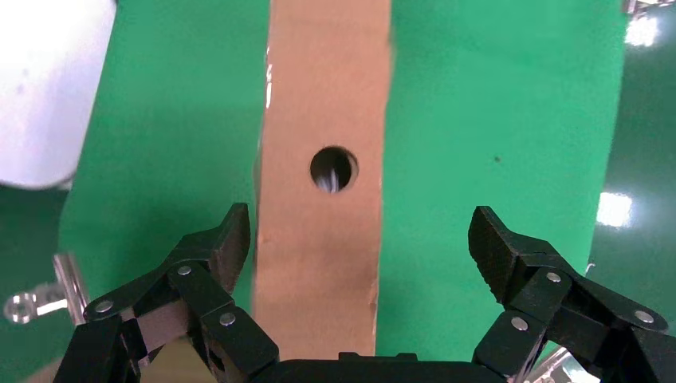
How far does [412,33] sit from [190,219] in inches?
13.53

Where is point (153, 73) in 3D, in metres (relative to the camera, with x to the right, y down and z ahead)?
(-0.208, -0.135, 0.384)

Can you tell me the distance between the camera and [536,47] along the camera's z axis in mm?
436

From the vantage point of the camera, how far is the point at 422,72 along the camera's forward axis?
16.76 inches

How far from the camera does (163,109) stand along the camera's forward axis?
0.383m

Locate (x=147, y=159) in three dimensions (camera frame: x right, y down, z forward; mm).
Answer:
(-212, -39, 380)

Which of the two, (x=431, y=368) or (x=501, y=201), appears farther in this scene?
(x=501, y=201)

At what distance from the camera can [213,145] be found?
386 mm

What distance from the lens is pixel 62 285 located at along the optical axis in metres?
0.373

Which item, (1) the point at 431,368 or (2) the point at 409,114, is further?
(2) the point at 409,114

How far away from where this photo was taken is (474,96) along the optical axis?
42.9cm

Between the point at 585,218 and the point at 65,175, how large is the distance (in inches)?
24.05

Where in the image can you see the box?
[323, 104]

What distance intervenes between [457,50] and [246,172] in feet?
0.974

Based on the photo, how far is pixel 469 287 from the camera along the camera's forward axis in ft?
1.387

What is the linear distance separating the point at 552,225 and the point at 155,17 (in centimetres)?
53.0

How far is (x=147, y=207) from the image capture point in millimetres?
378
